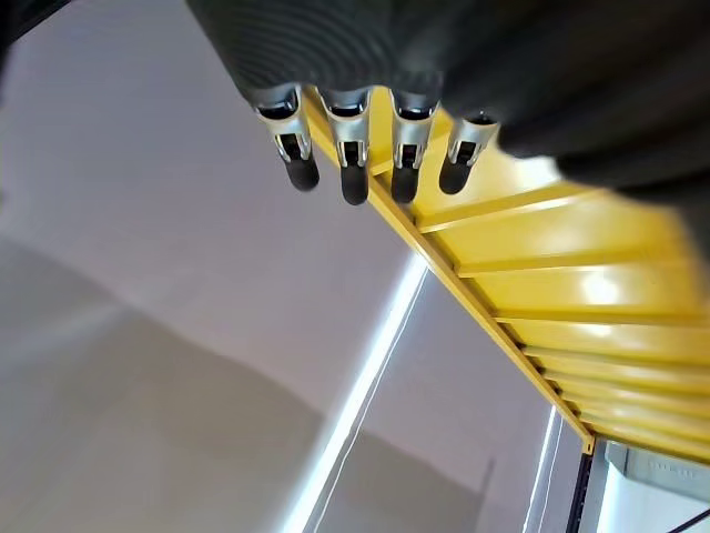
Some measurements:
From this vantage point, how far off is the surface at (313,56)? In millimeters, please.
61
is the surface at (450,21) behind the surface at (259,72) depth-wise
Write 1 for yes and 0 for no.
0
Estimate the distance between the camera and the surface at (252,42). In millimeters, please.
61
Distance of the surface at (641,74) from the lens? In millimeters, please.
51
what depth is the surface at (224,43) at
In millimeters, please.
66
